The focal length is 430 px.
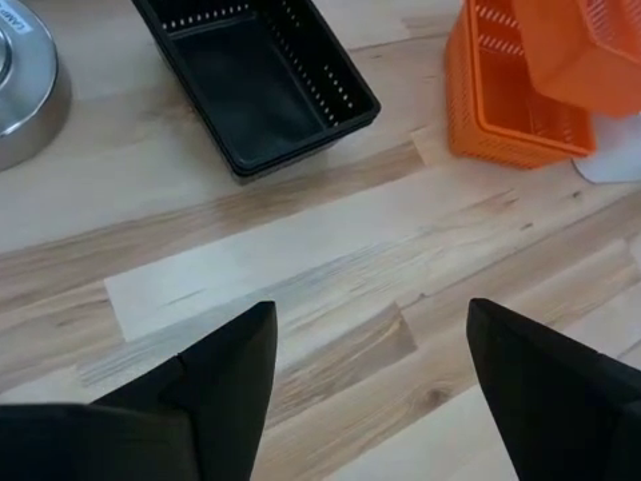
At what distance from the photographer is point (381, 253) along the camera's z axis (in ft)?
1.133

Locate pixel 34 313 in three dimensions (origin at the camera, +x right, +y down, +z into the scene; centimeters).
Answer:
(-17.4, 4.4, 26.6)

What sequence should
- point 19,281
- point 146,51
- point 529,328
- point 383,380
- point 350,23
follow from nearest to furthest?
point 529,328
point 19,281
point 383,380
point 146,51
point 350,23

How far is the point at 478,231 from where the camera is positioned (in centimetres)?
38.0

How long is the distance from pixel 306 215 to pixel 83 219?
0.154m

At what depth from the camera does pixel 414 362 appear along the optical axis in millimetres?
326

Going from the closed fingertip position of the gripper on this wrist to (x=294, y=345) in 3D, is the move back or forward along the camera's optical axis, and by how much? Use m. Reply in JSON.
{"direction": "forward", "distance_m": 0.195}

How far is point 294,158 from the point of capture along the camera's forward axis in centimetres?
29.7

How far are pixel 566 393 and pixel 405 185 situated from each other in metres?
0.315

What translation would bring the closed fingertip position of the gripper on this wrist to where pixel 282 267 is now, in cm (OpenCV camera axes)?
(-4.1, 0.0, 21.0)

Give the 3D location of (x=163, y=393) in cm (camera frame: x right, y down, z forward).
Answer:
(-2.2, 2.2, 6.1)

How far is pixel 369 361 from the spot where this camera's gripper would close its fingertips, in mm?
219

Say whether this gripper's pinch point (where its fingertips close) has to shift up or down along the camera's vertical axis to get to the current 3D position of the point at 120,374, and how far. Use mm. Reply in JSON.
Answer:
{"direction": "down", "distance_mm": 63}

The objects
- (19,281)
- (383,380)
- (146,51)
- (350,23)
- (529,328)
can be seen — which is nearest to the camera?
(529,328)

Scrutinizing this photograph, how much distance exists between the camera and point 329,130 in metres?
0.297

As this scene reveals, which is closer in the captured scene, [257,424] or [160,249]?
[257,424]

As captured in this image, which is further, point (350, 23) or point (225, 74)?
point (350, 23)

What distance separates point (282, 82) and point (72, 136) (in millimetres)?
162

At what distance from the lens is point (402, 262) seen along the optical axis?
34.8 centimetres

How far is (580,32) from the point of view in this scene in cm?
28.8

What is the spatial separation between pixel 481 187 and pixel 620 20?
0.186 metres

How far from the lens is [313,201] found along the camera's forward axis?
1.122 ft

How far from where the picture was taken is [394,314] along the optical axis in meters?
0.333

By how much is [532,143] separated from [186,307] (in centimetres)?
30.5

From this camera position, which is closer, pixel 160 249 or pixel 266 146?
pixel 160 249

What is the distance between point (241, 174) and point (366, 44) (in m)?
0.213

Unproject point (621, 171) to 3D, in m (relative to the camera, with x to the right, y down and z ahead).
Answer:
(0.296, -0.068, 0.414)
